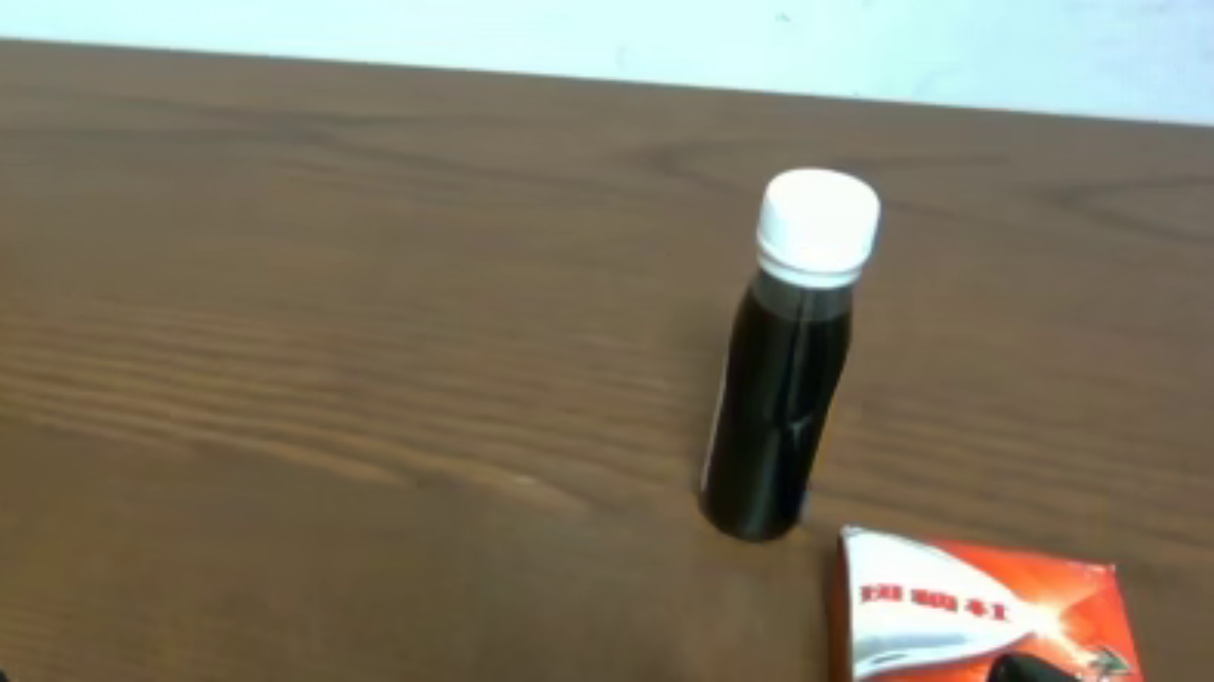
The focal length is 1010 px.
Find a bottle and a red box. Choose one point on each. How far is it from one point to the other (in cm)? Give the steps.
Bottle: at (820, 205), depth ≈ 25.3 cm
Red box: at (943, 603), depth ≈ 25.8 cm
Offset in the image plane ≈ 10.7 cm
Depth offset = 25.8 - 25.3 = 0.5 cm
Straight-line distance = √(offset in the image plane² + depth offset²) = √(10.7² + 0.5²) = 10.7 cm
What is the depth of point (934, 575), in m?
0.27
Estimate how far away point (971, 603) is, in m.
0.26
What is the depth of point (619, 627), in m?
0.29
